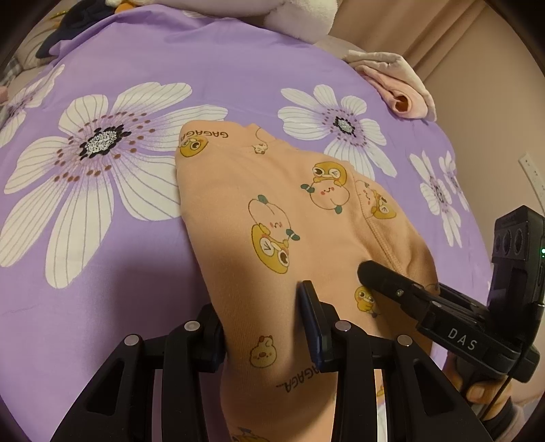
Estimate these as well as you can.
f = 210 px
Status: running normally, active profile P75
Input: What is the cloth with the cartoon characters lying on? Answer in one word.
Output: Bedsheet
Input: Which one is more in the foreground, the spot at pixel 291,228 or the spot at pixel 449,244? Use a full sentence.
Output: In this photo, of the spot at pixel 291,228 and the spot at pixel 449,244, the one closer to the camera is the spot at pixel 291,228.
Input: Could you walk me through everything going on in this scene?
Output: A gripper with dark fingers is over a peach-orange piece of fabric printed with small cartoon characters, which lies on a purple sheet with big white flowers. Another black gripper, marked DAS, reaches in from the right, with part of a hand visible near it. Some other soft items sit along the far edge, next to a beige wall.
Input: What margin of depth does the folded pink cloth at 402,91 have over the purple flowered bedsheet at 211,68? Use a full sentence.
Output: From the camera, the folded pink cloth at 402,91 is more distant than the purple flowered bedsheet at 211,68 by 10.7 cm.
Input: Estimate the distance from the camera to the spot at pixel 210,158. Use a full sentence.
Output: Measured from the camera, the spot at pixel 210,158 is 11.5 cm away.
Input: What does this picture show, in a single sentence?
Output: It shows two black grippers handling a peach-coloured cloth with a cartoon print on a floral purple bed.
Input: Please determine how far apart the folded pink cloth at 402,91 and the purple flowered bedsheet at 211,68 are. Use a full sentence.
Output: Measured in 3D, the distance from the folded pink cloth at 402,91 to the purple flowered bedsheet at 211,68 is 43.0 cm.
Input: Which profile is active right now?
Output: The active profile is P75.
